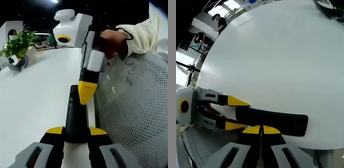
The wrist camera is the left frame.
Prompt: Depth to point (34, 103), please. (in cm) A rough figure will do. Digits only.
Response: 15

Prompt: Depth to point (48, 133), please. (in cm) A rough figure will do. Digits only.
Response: 7

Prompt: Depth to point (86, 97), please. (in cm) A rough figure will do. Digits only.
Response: 13

